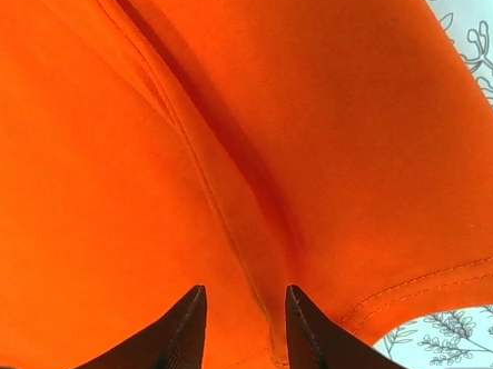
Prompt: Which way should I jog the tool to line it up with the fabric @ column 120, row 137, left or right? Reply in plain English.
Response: Horizontally, the fabric @ column 120, row 137 is offset from the gripper to the left.

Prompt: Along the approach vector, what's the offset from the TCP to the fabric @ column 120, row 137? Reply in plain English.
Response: Along where the gripper points, the separation between its tips and the fabric @ column 120, row 137 is 5.0cm.

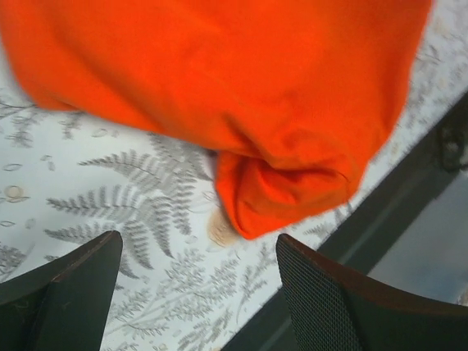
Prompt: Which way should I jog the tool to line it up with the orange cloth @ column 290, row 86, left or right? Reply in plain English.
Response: Horizontally, the orange cloth @ column 290, row 86 is offset from the gripper to the right.

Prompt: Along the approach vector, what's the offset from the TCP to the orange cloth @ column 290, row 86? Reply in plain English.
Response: Along where the gripper points, the separation between its tips and the orange cloth @ column 290, row 86 is 11.7cm.

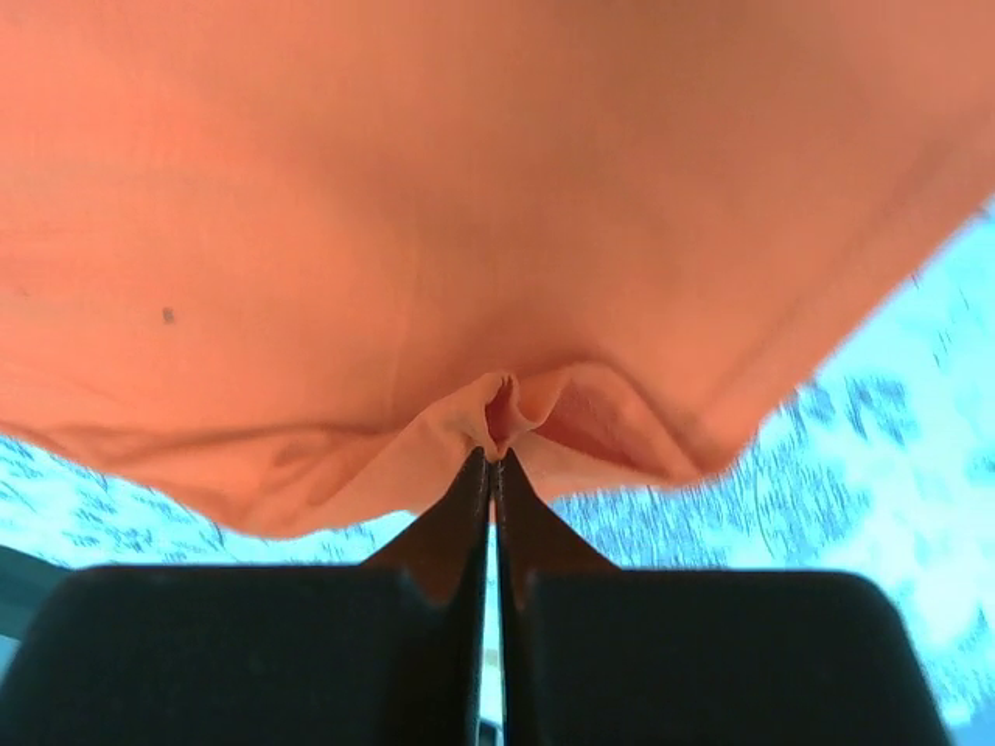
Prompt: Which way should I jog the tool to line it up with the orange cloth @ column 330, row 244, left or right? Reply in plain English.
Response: Horizontally, the orange cloth @ column 330, row 244 is offset from the gripper to the left.

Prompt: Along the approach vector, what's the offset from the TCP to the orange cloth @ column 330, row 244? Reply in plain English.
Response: Along where the gripper points, the separation between its tips and the orange cloth @ column 330, row 244 is 4.4cm.

